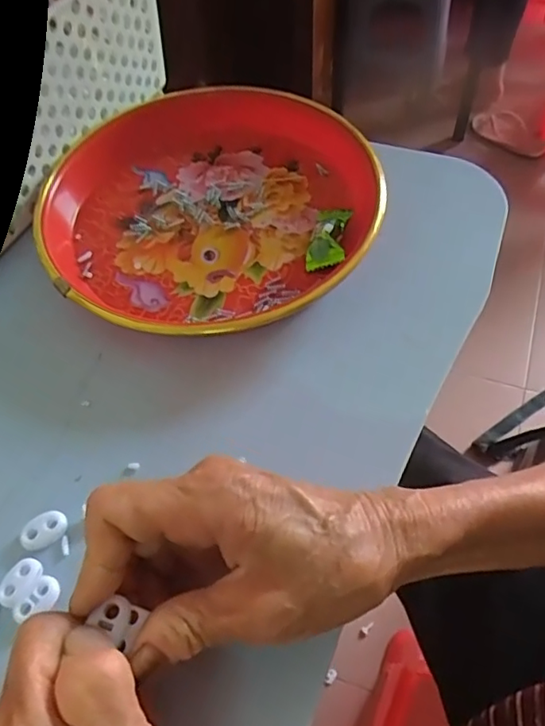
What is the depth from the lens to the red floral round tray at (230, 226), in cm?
36.7
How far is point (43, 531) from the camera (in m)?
0.271
